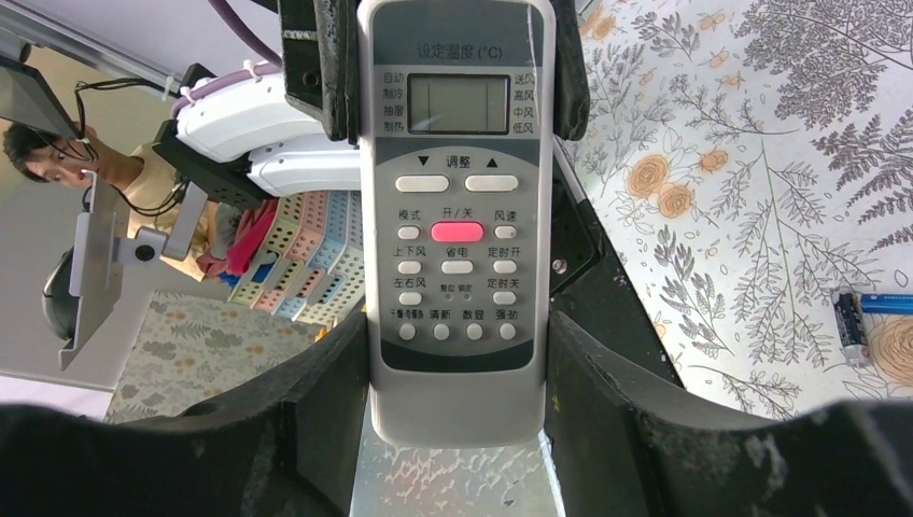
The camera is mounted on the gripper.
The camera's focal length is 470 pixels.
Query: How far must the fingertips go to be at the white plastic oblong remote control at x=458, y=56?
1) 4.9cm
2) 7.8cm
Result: 2) 7.8cm
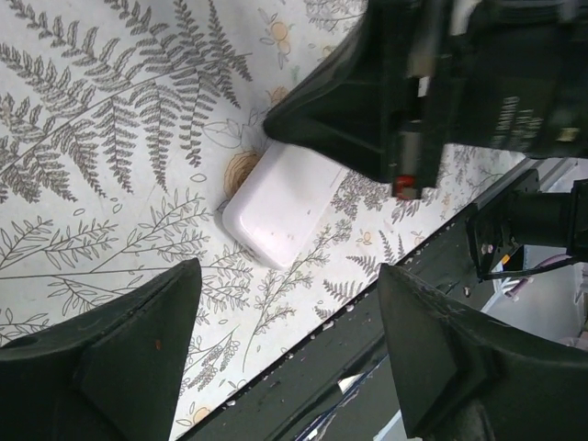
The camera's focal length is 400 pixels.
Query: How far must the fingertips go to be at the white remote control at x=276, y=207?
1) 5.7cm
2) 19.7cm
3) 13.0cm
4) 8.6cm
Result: 4) 8.6cm
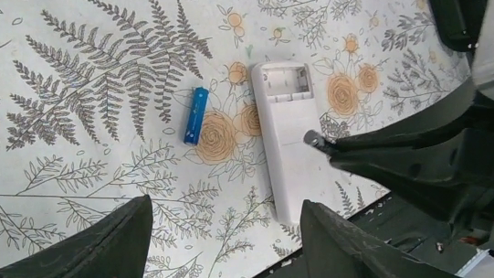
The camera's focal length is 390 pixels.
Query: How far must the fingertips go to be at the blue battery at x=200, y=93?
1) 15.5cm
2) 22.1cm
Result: 1) 15.5cm
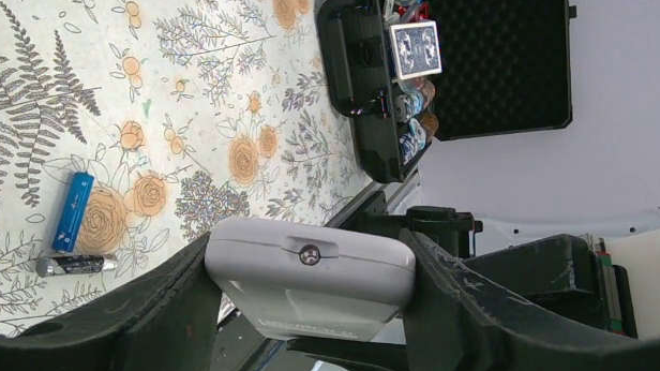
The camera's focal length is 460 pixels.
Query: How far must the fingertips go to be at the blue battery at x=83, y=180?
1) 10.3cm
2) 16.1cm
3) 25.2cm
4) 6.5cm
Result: 2) 16.1cm
